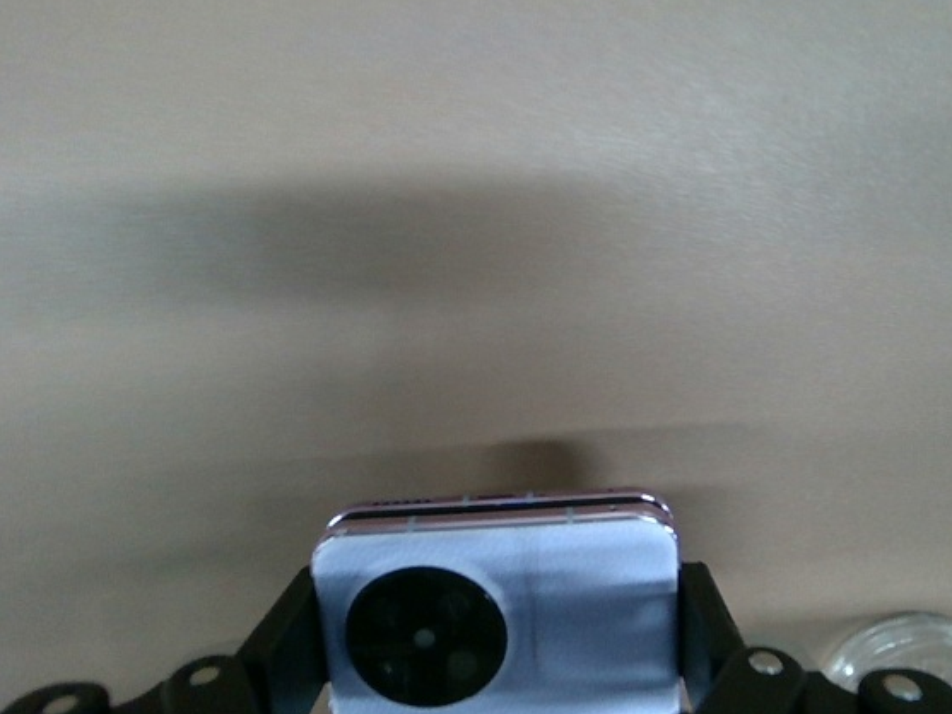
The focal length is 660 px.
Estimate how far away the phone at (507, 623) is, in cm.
13.3
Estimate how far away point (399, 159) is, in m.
0.164
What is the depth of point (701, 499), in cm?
18.3
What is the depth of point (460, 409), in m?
0.177
